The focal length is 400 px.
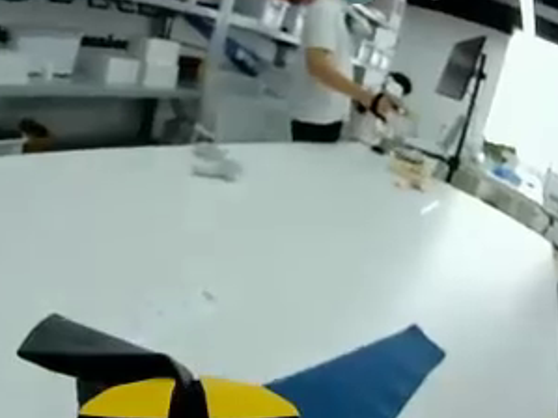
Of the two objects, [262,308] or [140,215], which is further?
[140,215]

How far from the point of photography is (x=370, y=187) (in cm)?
135.4

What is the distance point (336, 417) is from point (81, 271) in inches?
15.35

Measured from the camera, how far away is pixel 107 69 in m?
2.031

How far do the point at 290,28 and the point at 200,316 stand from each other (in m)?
2.984

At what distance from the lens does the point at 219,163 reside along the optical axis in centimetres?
100.2

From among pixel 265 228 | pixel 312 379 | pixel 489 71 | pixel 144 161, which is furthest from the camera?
pixel 489 71

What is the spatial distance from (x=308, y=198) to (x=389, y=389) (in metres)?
0.643

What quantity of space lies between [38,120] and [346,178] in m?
1.998

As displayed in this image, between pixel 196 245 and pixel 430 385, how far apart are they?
450 mm

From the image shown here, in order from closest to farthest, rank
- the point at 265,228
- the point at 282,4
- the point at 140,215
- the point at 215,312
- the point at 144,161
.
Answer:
the point at 215,312 → the point at 140,215 → the point at 265,228 → the point at 144,161 → the point at 282,4

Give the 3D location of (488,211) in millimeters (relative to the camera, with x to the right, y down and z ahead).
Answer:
(967, 18, 1639)

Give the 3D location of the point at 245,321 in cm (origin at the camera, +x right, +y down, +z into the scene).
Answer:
(-4.2, 15.5, 53.0)

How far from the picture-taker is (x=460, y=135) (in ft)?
6.901

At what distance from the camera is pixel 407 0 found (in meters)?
5.387

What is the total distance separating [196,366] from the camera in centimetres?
42.6

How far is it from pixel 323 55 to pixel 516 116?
4.663 meters

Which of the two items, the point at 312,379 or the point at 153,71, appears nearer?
the point at 312,379

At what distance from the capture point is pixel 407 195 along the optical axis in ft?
4.717

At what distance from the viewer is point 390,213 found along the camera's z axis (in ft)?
3.852

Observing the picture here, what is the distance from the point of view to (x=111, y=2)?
228.2 cm

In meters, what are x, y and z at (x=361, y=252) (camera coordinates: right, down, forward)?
(0.182, 0.095, 0.854)

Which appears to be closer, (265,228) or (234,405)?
(234,405)
